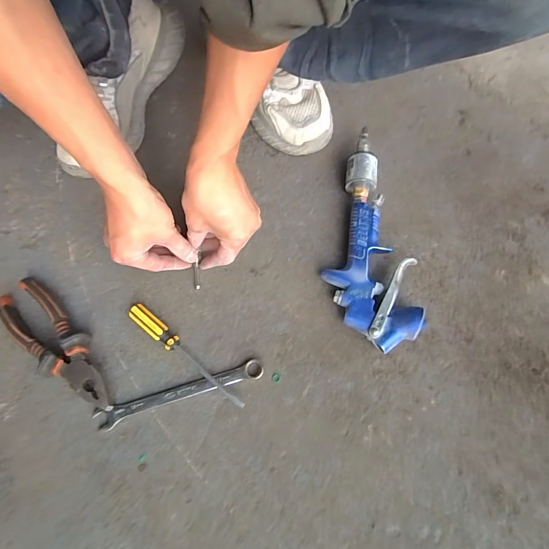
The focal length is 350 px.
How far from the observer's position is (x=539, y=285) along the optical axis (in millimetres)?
405

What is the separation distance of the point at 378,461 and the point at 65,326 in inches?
14.23

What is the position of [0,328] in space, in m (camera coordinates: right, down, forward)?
(-0.325, 0.064, 0.403)

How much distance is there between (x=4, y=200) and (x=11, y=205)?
1.5 cm

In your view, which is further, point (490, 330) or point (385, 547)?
point (490, 330)

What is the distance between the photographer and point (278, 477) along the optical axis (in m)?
0.339

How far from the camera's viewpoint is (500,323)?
0.390 m

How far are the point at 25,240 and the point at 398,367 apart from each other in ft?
1.604

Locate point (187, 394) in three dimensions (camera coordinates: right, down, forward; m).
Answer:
(-0.093, 0.129, 0.367)

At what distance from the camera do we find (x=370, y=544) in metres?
0.316

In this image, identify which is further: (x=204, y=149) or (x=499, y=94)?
(x=499, y=94)

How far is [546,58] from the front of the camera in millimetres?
538

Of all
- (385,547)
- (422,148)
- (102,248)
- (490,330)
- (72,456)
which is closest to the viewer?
(385,547)

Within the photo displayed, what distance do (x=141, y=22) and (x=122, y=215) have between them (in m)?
0.282

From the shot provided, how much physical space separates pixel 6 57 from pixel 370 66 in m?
0.280

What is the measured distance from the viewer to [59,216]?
46.0 cm

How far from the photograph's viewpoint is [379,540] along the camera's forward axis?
317 mm

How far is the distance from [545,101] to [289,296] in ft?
1.518

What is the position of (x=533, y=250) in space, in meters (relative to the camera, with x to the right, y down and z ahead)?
(0.308, -0.028, 0.421)

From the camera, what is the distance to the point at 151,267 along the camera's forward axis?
15.11 inches

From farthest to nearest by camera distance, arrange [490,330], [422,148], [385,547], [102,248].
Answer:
[422,148] → [102,248] → [490,330] → [385,547]

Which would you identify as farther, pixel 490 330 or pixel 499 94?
pixel 499 94

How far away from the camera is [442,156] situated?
0.480m
